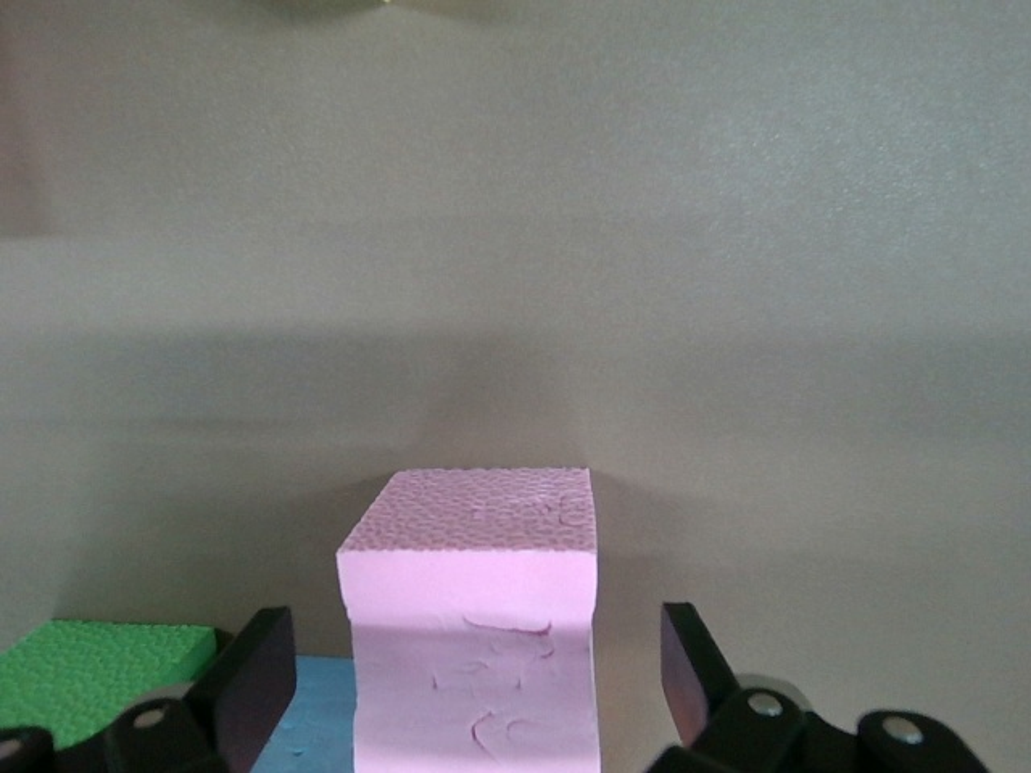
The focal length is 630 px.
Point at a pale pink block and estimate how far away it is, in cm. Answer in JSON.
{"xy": [476, 630], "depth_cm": 13.0}
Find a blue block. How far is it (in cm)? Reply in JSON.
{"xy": [308, 717], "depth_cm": 18.2}
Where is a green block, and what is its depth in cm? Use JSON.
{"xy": [97, 669], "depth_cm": 18.8}
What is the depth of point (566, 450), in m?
0.189
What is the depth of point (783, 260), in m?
0.174
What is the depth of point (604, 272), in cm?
17.8
